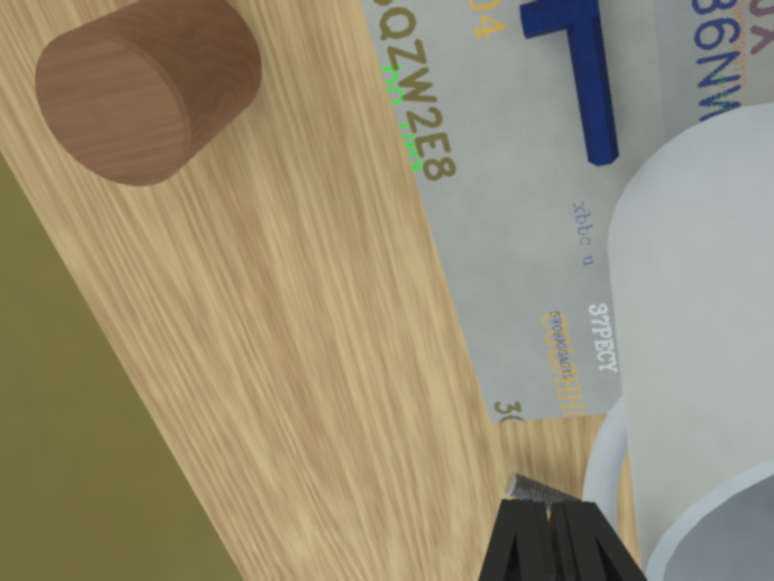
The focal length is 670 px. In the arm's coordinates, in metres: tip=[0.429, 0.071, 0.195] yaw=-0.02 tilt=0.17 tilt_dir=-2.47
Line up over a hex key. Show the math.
Hex key: pixel (584, 67)
Spot straight below the gripper: (553, 195)
Gap right in the picture ≈ 0.003 m
Gap up in the picture ≈ 0.041 m
Picture right, in the arm's axes = (cos(yaw), sin(yaw)) = (cos(-0.02), sin(-0.02)) = (1.000, -0.020)
Picture up, in the arm's axes = (-sin(yaw), cos(yaw)) = (0.020, 1.000)
Move = gap right × picture right + gap up × picture up = 0.003 × (1.000, -0.020) + 0.041 × (0.020, 1.000) = (0.004, 0.041) m
Goal = tip + move = (0.429, 0.071) + (0.004, 0.041) = (0.433, 0.112) m
Distance to move = √(0.004² + 0.041²) = 0.041 m
Lined up before moving (within 0.02 m)? 0.041 ≥ 0.02, so no
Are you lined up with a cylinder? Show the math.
Cylinder: pixel (148, 86)
Spot straight below the gripper: (553, 195)
Gap right in the picture ≈ -0.096 m
Gap up in the picture ≈ 0.043 m
Picture right, in the arm's axes = (cos(yaw), sin(yaw)) = (cos(-0.02), sin(-0.02)) = (1.000, -0.020)
Picture up, in the arm's axes = (-sin(yaw), cos(yaw)) = (0.020, 1.000)
Move = gap right × picture right + gap up × picture up = -0.096 × (1.000, -0.020) + 0.043 × (0.020, 1.000) = (-0.095, 0.045) m
Goal = tip + move = (0.429, 0.071) + (-0.095, 0.045) = (0.334, 0.116) m
Distance to move = √((-0.095)² + 0.045²) = 0.105 m
Lined up (within 0.02 m)? 0.105 ≥ 0.02, so no
